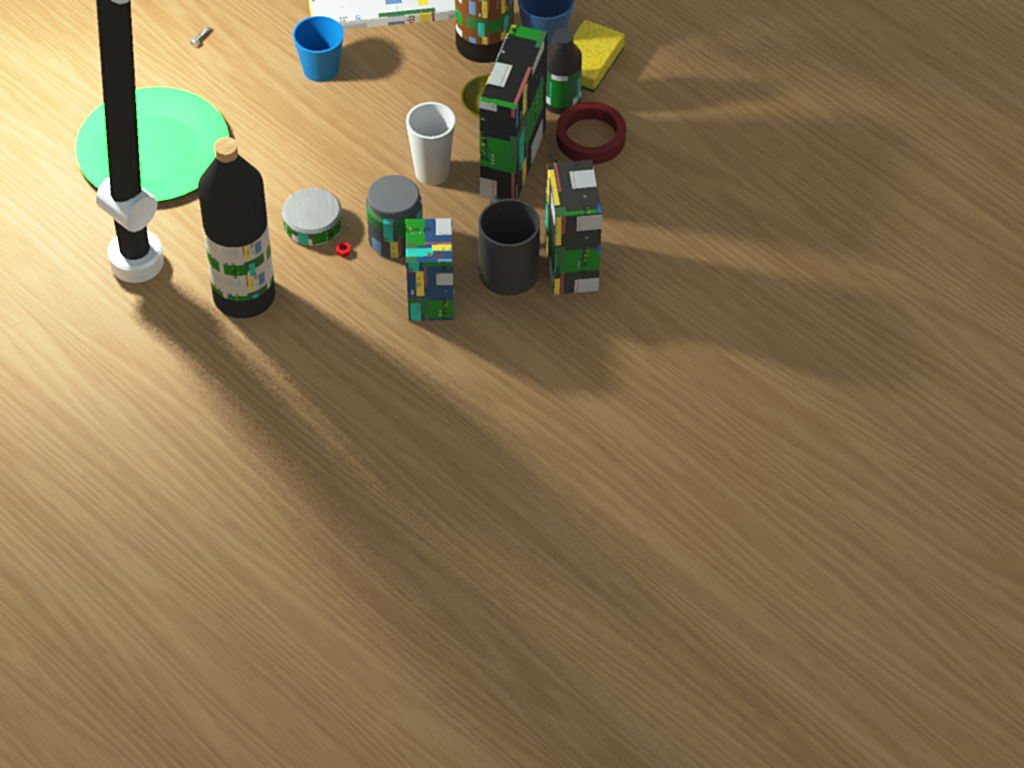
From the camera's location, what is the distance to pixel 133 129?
11.559 feet

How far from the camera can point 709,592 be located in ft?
11.26

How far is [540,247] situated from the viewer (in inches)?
148.60

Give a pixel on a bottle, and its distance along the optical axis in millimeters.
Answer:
[236,233], 3549 millimeters

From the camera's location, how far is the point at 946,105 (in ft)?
12.93

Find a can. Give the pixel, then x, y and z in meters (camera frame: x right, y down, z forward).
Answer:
[312, 216], at (-0.283, -0.237, 3.761)

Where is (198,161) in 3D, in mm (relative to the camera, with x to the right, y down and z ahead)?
(-456, -323, 3858)

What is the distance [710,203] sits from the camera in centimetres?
382.4

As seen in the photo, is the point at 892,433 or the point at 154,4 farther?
the point at 154,4

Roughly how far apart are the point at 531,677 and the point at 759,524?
38.0 centimetres

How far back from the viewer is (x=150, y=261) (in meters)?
3.71

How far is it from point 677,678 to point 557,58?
986mm

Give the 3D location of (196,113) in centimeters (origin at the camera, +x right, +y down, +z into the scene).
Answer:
(-46.5, -39.8, 391.0)

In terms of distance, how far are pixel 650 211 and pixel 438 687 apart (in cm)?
83.8

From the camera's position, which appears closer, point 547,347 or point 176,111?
point 547,347

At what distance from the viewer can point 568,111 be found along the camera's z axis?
12.787 feet

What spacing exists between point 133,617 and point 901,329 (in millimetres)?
1129

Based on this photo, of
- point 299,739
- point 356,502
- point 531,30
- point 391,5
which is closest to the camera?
point 299,739

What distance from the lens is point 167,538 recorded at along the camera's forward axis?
3478mm
